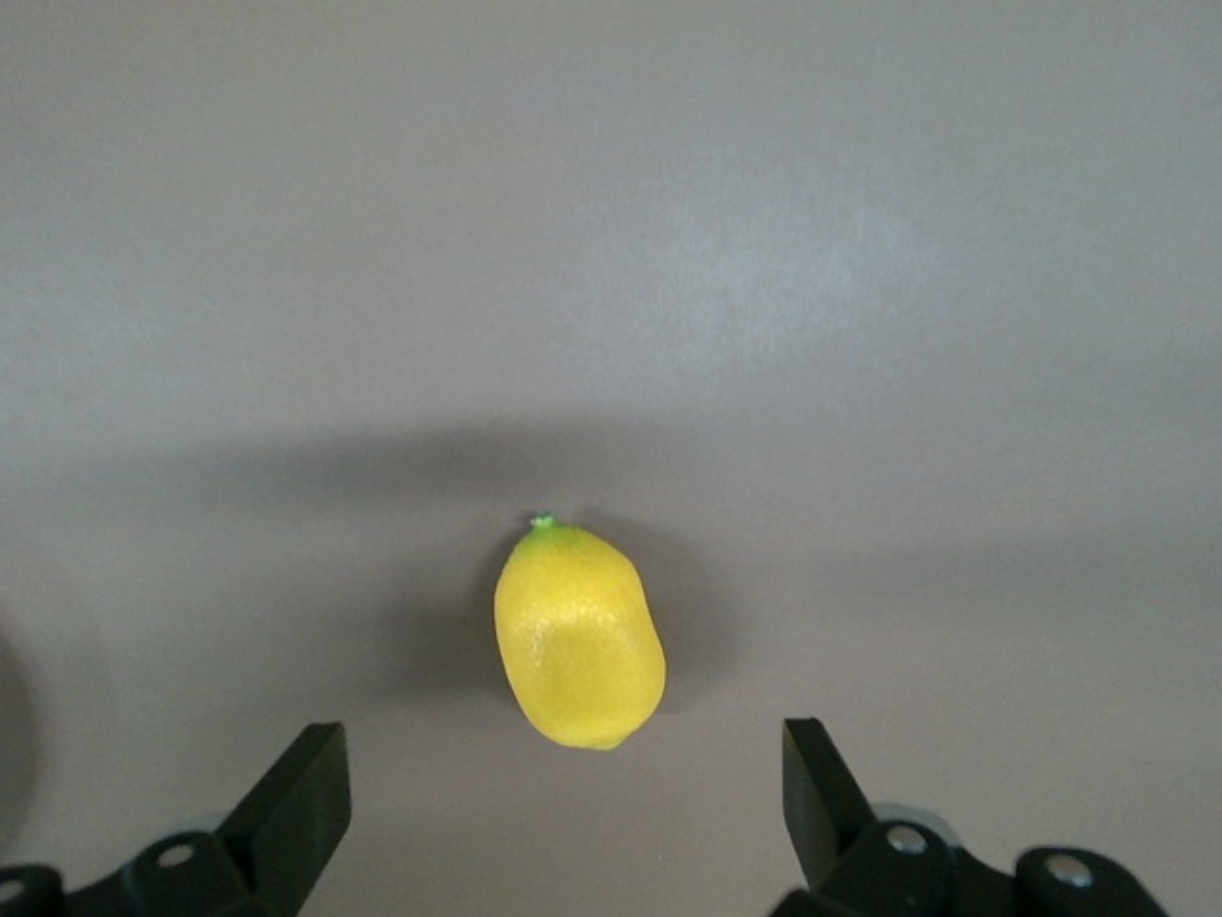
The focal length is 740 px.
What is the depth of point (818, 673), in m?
0.322
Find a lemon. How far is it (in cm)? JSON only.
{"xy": [583, 660], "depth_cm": 26.2}
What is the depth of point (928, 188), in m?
0.292
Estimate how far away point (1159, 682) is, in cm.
32.1
